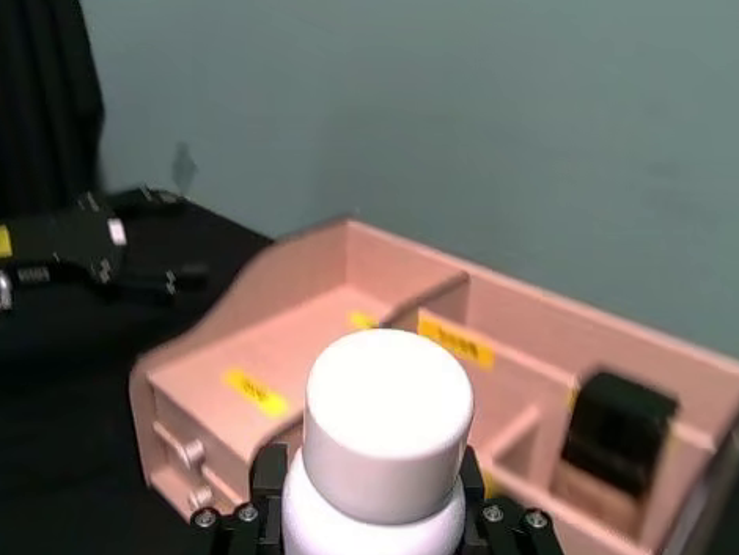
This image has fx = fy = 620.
Question: How far do you reckon the box at (312, 307) is from the bottle at (381, 431)?
Answer: 33.0cm

Question: Is the box at (312, 307) in excess of 23cm from the lens? (yes/no)
Answer: yes

Question: Give me the depth of the bottle at (381, 431).
Answer: 11.7cm

Question: Distance, the point at (602, 154) to the point at (47, 496)?
Answer: 44.9cm

Question: the point at (158, 151) further than 200cm from cam
(yes/no)
Answer: no

Question: Where along the depth axis is the point at (178, 178), counting from the camera?
Answer: 88.8cm

Question: Which is at a greater distance from the camera, the point at (189, 463) or the point at (602, 154)?
Answer: the point at (602, 154)

